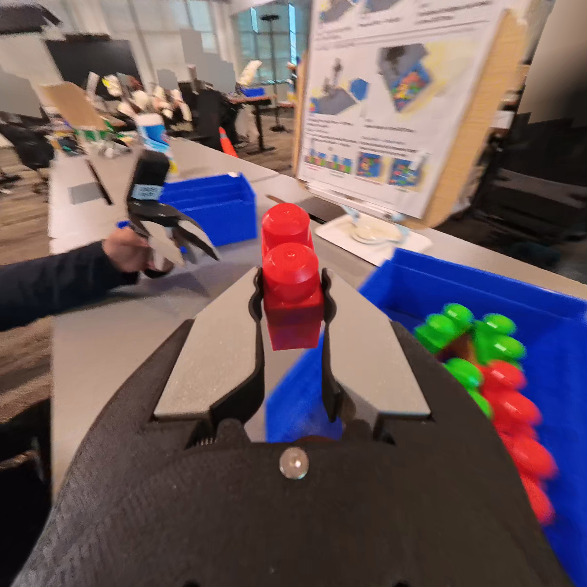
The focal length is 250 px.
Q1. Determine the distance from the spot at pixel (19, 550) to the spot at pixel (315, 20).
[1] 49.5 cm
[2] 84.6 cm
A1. [2] 84.6 cm

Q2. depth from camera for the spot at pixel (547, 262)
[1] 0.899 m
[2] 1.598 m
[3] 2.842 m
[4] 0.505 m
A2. [2] 1.598 m

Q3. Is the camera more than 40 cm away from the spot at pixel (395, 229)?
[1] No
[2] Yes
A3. [2] Yes

